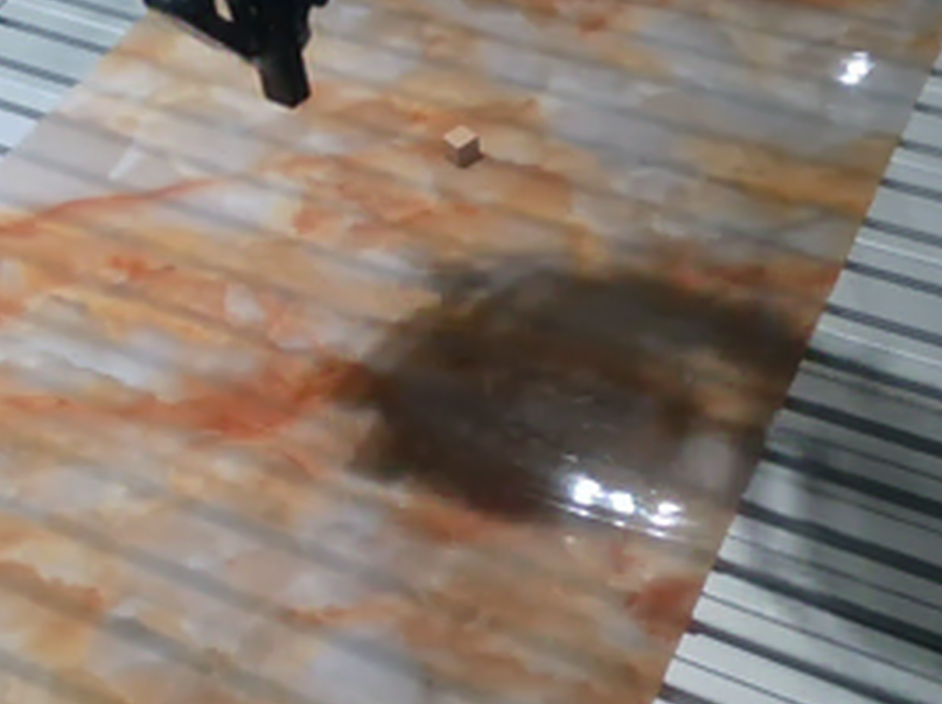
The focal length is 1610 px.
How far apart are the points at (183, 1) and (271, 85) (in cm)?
8.5
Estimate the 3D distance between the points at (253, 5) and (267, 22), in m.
0.014
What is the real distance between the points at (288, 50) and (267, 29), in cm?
3.0
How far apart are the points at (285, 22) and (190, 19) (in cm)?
7.2
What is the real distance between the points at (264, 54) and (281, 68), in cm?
1.2
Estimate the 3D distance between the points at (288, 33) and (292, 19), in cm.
1.0
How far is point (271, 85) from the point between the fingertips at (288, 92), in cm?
2.3
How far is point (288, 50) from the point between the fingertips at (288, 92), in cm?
2.6
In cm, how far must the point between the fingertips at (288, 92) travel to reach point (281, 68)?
2.8
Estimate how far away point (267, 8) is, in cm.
79.6
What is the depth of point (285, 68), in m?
0.824
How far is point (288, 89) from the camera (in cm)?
83.2
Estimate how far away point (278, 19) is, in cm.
82.1
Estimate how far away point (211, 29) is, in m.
0.771
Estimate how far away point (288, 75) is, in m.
0.828
